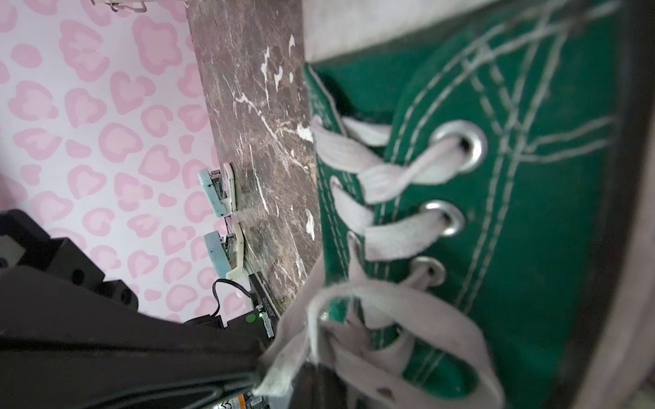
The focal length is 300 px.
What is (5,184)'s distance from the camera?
50.8 centimetres

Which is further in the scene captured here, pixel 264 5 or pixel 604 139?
pixel 264 5

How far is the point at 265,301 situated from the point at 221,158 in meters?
0.253

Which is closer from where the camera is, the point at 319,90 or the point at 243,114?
the point at 319,90

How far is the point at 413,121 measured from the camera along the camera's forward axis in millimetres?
59

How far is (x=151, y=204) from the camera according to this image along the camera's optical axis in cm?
63.4

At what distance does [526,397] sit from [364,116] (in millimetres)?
69

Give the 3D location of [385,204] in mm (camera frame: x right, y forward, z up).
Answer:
(14, 72, 0)

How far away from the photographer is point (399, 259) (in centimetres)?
7.8

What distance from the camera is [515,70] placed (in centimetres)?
4.7

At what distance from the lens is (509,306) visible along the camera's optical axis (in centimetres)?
6.5

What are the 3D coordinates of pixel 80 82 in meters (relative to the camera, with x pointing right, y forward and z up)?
(-0.433, 0.515, 0.200)

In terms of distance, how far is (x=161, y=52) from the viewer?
0.555 meters

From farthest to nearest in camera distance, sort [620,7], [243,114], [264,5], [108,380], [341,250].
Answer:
1. [243,114]
2. [264,5]
3. [341,250]
4. [108,380]
5. [620,7]

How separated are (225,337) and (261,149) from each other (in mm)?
230

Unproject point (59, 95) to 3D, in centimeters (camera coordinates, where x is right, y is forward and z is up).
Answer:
(-46.3, 50.6, 17.6)

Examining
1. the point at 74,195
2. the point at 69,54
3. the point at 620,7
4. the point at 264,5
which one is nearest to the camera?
the point at 620,7

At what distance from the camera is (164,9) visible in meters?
0.537

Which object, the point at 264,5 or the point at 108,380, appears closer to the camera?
the point at 108,380

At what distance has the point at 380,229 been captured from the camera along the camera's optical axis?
7.3cm

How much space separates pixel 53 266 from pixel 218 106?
0.369 meters

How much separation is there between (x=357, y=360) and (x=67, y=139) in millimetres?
673
